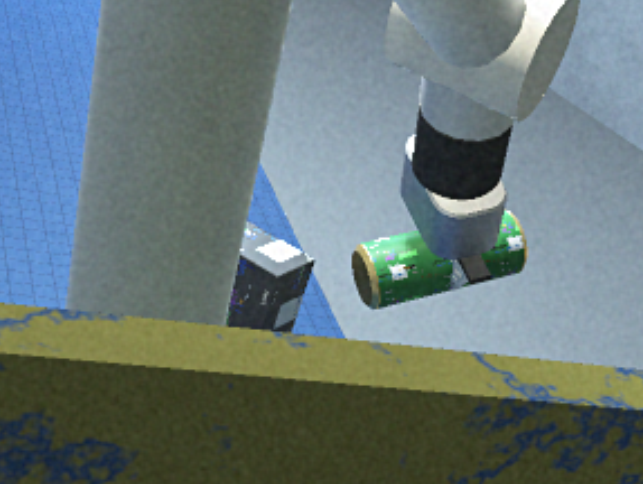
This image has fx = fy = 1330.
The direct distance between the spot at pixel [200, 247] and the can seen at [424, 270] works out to 51.0 centimeters.
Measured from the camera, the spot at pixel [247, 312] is 112.4 centimeters away.
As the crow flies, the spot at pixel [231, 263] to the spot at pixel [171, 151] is 7.1 centimeters.
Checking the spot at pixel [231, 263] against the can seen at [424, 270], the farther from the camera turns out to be the can seen at [424, 270].
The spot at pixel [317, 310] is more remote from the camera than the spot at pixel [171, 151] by 96.9 centimeters.
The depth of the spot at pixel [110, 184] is 52.0 centimeters.
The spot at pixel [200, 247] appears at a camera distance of 53.4 centimeters.
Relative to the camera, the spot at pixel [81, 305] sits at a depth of 56.2 centimeters.
